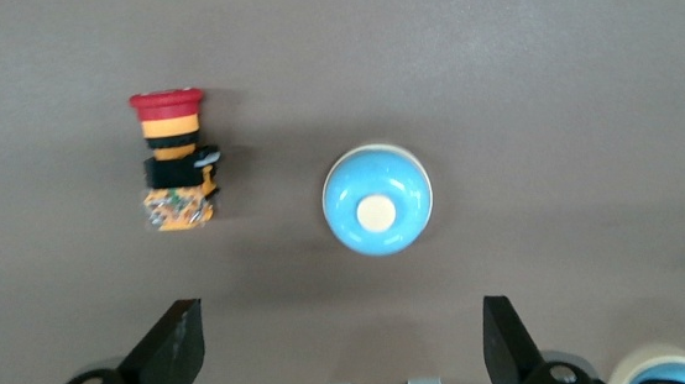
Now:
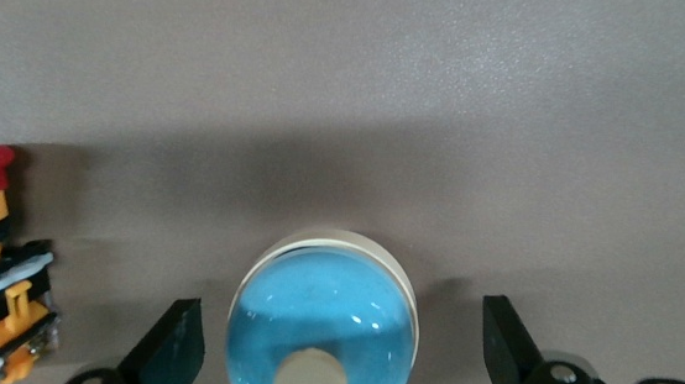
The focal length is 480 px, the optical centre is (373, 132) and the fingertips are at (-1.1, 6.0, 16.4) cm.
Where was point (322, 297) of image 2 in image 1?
[381, 171]
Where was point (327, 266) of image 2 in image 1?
[383, 157]
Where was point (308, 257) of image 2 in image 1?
[373, 153]
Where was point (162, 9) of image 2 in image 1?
[285, 10]
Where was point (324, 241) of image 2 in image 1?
[380, 147]
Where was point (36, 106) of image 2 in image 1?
[212, 67]
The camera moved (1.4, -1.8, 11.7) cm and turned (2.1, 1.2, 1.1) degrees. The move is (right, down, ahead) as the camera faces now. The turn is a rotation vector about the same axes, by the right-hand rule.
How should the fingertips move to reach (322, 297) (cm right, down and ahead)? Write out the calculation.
In image 1: (381, 171)
Lens distortion: small
With the camera's turn undone = (381, 171) rotated by (-2.1, -1.2, -1.1) degrees = (372, 189)
Parallax in y = 189 - 297 = -108 px
Pixels from centre = 189 - 132 = 57 px
Depth = (focal length * move down - pixels from centre * move ahead) / parallax = (480 * (-1.8) - 57 * 11.7) / (-108) = (-864 - 666.9) / (-108) = -1530.9 / (-108) = 14.2 cm
Right of the camera = (x - centre x) * depth / focal length = (322 - 373) * 14.2 / 480 = -1.5 cm
Down from the camera = (y - centre y) * depth / focal length = (297 - 132) * 14.2 / 480 = 4.9 cm
Offset = (right, down, depth) - fingertips = (-1.5, 4.9, 14.2) - (-1.1, 6.0, 16.4) = (-0.4, -1.1, -2.2) cm
Between the fingers? maybe
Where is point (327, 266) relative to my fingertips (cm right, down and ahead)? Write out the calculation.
In image 1: (383, 157)
Lens distortion: small
With the camera's turn undone = (383, 157) rotated by (-2.1, -1.2, -1.1) degrees = (374, 175)
Parallax in y = 175 - 266 = -91 px
Pixels from centre = 175 - 132 = 43 px
Depth = (focal length * move down - pixels from centre * move ahead) / parallax = (480 * (-1.8) - 43 * 11.7) / (-91) = (-864 - 503.1) / (-91) = -1367.1 / (-91) = 15.0 cm
Right of the camera = (x - centre x) * depth / focal length = (327 - 373) * 15.0 / 480 = -1.4 cm
Down from the camera = (y - centre y) * depth / focal length = (266 - 132) * 15.0 / 480 = 4.2 cm
Offset = (right, down, depth) - fingertips = (-1.4, 4.2, 15.0) - (-1.1, 6.0, 16.4) = (-0.3, -1.8, -1.4) cm
Between the fingers? no
